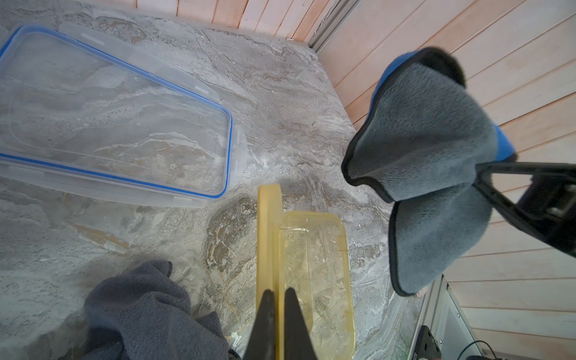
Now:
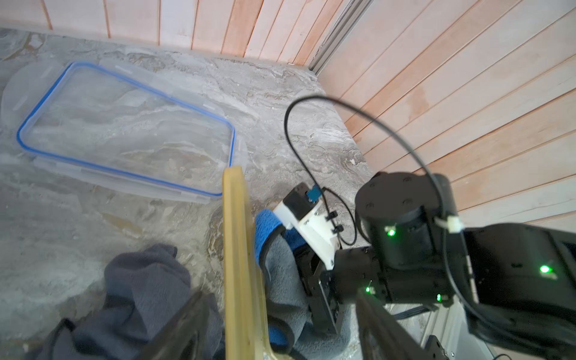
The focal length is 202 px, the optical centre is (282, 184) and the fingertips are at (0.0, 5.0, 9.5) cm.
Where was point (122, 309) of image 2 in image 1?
[110, 348]
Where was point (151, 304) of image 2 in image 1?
[148, 352]
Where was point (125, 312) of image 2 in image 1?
[113, 354]
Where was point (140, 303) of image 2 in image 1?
[133, 350]
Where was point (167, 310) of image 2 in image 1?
[167, 355]
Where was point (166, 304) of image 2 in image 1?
[165, 347]
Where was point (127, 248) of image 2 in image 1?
[112, 267]
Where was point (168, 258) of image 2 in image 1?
[162, 280]
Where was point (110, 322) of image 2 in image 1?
out of view
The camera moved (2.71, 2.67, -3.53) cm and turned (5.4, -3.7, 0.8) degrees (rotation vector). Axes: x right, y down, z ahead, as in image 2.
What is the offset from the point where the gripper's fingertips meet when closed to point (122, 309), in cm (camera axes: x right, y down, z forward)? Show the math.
Same point in image 1: (110, 348)
Lens distortion: small
With the camera's turn undone = (110, 348) rotated by (-5.4, 3.7, -0.8) degrees = (121, 375)
Parallax in y = 375 - 309 = 66 px
Pixels from centre = 375 - 184 = 191 px
Depth = (focal length * move down - pixels from centre * move ahead) / parallax = (202 * 2.67 - 191 * (-3.53)) / 66 = (539.34 - (-674.23)) / 66 = 1213.57 / 66 = 18.4 cm
Right of the camera ~ -14.7 cm
Down from the camera ~ 10.7 cm
From the fingertips = (right, down, depth) - fingertips = (-14.7, 10.7, 18.4) - (0.0, 5.0, 9.5) = (-14.7, 5.7, 8.9) cm
If I closed now, would that point be between the fingertips? no
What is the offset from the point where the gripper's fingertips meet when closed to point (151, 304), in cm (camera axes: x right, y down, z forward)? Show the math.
Same point in image 1: (148, 352)
Lens distortion: small
With the camera's turn undone = (148, 352) rotated by (-5.4, 3.7, -0.8) degrees = (158, 381)
Parallax in y = 381 - 304 = 77 px
Pixels from centre = 381 - 184 = 197 px
Depth = (focal length * move down - pixels from centre * move ahead) / parallax = (202 * 2.67 - 197 * (-3.53)) / 77 = (539.34 - (-695.41)) / 77 = 1234.75 / 77 = 16.0 cm
Right of the camera ~ -10.4 cm
Down from the camera ~ 9.0 cm
From the fingertips = (right, down, depth) - fingertips = (-10.4, 9.0, 16.0) - (0.0, 5.0, 9.5) = (-10.4, 4.0, 6.5) cm
If I closed now, would that point be between the fingertips? no
